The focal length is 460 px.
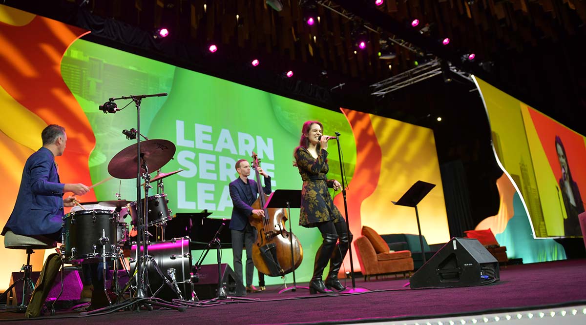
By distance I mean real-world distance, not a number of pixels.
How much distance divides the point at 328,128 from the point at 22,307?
638 cm

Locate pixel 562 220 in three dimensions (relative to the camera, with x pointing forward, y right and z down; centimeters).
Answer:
(908, 534, 115)

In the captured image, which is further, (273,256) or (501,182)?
(501,182)

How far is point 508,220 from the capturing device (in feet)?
36.2

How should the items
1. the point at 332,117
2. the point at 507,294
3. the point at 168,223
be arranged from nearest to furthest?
the point at 507,294 → the point at 168,223 → the point at 332,117

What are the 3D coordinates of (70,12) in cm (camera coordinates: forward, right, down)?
(649, -315, -212)

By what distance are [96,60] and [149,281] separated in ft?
13.2

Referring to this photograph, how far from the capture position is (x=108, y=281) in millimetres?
4117

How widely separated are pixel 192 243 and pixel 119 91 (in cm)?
263

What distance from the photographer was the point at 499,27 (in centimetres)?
785

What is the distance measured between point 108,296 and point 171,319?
4.50 ft

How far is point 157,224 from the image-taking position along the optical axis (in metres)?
4.12

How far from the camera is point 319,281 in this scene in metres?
3.92

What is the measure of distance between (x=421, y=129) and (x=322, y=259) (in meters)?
8.47

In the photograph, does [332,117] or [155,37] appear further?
[332,117]

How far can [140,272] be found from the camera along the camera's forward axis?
314 centimetres

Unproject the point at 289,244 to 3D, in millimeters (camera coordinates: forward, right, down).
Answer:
(5480, -38, 983)

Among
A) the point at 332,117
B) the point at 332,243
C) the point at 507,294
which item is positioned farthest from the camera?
the point at 332,117

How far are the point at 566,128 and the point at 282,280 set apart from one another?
7.50 m

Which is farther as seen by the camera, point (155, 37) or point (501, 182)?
point (501, 182)

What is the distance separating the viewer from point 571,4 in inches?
254

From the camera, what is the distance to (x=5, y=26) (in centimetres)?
577

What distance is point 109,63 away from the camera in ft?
21.4
